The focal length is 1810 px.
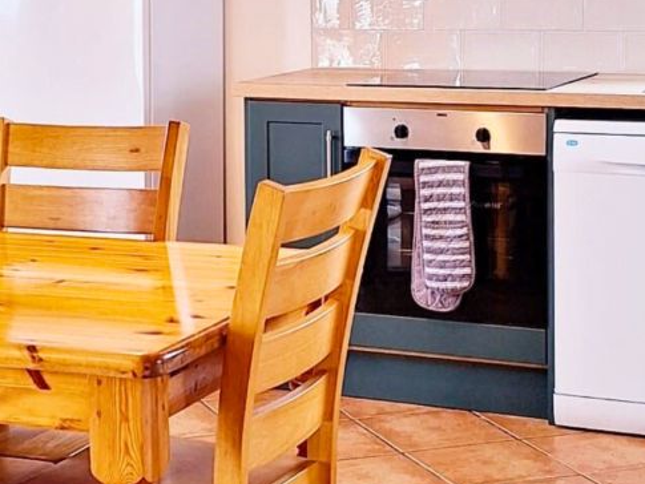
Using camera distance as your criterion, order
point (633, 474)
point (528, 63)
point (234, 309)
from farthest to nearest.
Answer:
1. point (528, 63)
2. point (633, 474)
3. point (234, 309)

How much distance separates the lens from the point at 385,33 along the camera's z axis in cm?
575

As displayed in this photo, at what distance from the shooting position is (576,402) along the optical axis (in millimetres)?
4985

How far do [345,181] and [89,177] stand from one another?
3.03 m

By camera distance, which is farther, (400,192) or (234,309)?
(400,192)

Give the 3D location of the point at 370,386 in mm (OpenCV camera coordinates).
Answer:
(139, 423, 5336)

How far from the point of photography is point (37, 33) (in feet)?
18.6

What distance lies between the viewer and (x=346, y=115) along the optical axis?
5141 mm

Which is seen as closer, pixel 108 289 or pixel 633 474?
pixel 108 289

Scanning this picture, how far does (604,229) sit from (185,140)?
1653mm

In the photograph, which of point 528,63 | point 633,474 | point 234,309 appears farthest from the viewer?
point 528,63

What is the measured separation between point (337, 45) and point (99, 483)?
3.12m

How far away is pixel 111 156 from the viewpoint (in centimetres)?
368

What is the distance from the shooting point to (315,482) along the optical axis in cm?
307

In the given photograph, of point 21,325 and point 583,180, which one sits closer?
point 21,325

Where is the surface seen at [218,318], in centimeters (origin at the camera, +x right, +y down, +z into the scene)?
(-16, 12, 280)

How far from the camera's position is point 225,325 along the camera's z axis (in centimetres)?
278

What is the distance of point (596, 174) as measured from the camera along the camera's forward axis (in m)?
4.82

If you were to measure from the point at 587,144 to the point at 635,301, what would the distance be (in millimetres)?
432

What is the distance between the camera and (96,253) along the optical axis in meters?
3.32

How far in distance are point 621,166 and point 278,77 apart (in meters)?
1.14

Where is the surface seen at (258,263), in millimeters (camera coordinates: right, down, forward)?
(-93, 32, 2641)

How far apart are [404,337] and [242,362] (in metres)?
2.56
